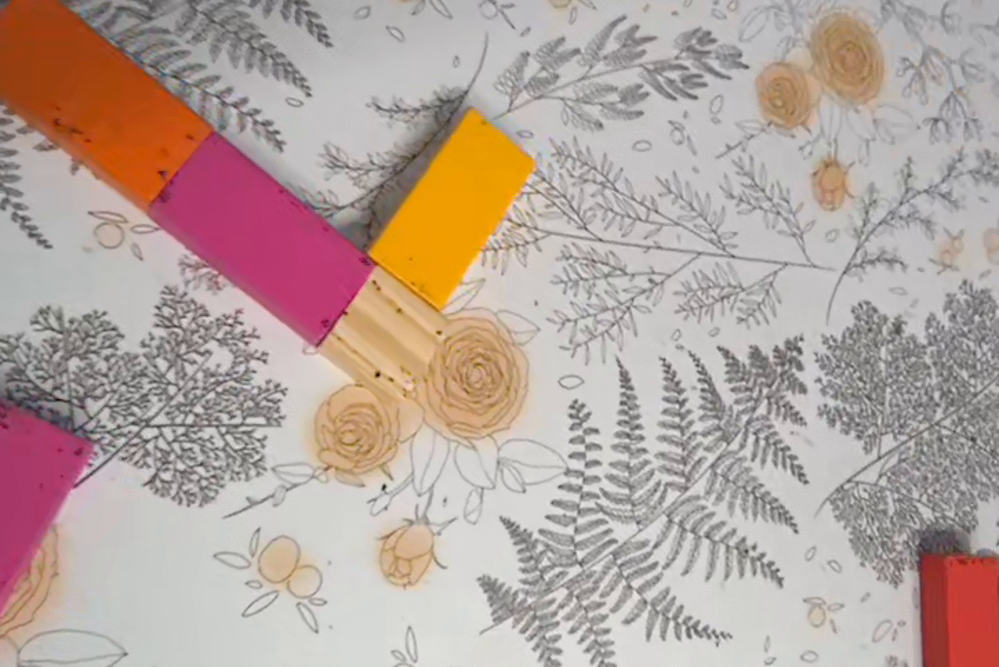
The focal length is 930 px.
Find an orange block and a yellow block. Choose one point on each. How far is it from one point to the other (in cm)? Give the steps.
Orange block: at (43, 61), depth ≈ 25.9 cm
Yellow block: at (429, 246), depth ≈ 29.8 cm
Gap across the image ≈ 11.1 cm
Depth gap = 29.8 - 25.9 = 3.9 cm
Straight-line distance = √(gap across the image² + depth gap²) = √(11.1² + 3.9²) = 11.8 cm
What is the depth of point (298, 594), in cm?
28.0
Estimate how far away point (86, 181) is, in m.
0.273
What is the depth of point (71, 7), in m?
0.278
